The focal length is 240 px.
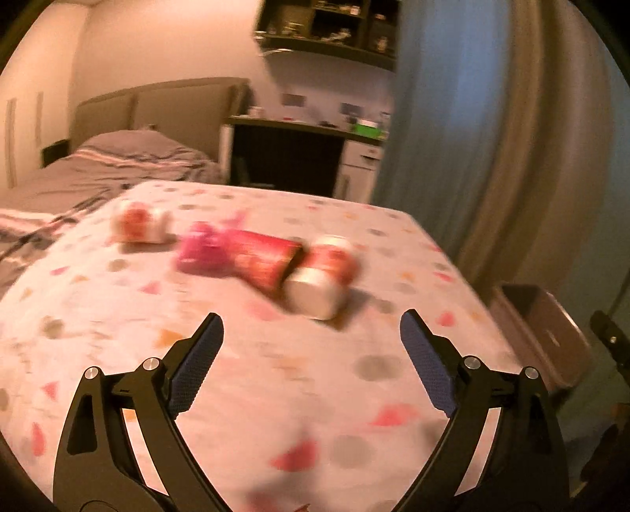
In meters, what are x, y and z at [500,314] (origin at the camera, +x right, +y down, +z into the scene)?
(0.292, 0.099, 0.278)

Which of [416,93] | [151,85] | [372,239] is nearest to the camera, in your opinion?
[372,239]

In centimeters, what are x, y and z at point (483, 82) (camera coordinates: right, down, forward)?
(48.5, -47.5, 41.6)

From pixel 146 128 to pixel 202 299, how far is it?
1776 mm

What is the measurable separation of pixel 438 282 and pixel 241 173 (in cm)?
147.4

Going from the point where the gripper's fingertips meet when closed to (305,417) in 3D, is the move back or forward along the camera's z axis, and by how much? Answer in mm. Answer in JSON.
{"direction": "forward", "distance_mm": 27}

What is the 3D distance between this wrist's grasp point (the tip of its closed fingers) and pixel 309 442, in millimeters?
110

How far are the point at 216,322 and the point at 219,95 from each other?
1.744 meters

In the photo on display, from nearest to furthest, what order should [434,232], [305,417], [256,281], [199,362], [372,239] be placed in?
1. [199,362]
2. [305,417]
3. [256,281]
4. [372,239]
5. [434,232]

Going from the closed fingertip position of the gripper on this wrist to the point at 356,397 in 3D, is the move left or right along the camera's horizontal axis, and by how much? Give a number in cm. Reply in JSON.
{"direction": "right", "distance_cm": 3.9}

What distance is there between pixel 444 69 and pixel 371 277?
0.864 meters

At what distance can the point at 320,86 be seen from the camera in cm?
153.0

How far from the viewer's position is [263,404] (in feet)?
0.531

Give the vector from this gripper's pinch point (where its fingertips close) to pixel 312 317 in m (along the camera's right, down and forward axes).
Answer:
(0.001, 0.038, 0.125)

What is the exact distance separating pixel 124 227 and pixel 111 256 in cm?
5.0

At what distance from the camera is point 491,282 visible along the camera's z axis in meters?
0.462

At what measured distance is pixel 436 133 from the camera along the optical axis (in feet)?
2.306

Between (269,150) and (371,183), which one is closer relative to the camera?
(371,183)

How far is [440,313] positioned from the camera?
29.3cm

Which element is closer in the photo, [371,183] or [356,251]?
[356,251]

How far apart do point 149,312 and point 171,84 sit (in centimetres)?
197.8

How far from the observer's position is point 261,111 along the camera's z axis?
1.280 m

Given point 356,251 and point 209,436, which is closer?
point 209,436

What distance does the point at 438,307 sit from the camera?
303 mm

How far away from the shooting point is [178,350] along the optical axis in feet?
0.251

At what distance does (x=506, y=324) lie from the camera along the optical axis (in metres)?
0.260

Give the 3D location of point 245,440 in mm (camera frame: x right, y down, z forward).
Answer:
(-49, 140, 131)
